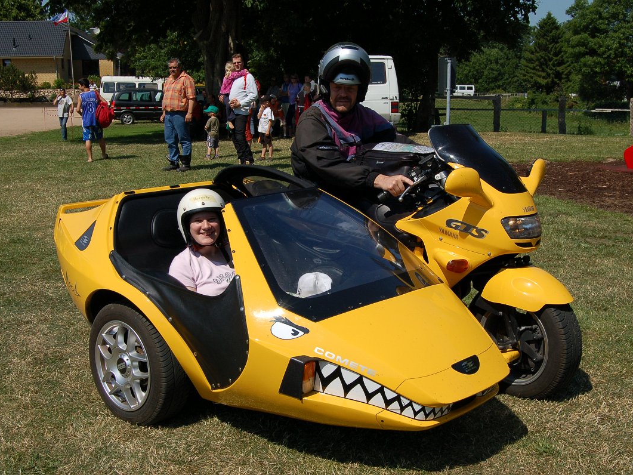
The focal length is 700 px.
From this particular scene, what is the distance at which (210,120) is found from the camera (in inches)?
611

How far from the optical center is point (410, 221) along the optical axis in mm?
4055

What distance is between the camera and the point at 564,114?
25147 millimetres

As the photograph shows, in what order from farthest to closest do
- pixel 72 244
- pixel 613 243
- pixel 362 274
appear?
pixel 613 243, pixel 72 244, pixel 362 274

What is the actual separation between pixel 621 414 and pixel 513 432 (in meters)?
0.70

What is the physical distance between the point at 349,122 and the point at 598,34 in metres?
60.5

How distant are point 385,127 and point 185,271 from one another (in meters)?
1.72

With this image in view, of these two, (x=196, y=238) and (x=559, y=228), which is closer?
(x=196, y=238)

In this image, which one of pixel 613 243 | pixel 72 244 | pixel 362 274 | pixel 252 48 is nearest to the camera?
pixel 362 274

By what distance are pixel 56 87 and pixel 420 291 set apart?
223 ft

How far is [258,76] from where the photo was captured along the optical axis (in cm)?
3035

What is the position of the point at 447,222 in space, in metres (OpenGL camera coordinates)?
(0.73, 0.08, -3.89)

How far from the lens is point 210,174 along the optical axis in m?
12.9

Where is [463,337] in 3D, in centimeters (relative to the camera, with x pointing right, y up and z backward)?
(71, -48, -337)

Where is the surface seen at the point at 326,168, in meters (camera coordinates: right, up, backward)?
(0.06, 0.42, -4.22)

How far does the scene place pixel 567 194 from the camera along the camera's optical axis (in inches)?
436

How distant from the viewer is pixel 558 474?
328cm

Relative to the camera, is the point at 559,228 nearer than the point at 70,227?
No

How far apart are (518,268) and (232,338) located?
5.51 feet

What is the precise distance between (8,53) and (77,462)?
252 feet

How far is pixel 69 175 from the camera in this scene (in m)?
13.7

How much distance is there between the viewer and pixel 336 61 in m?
4.34
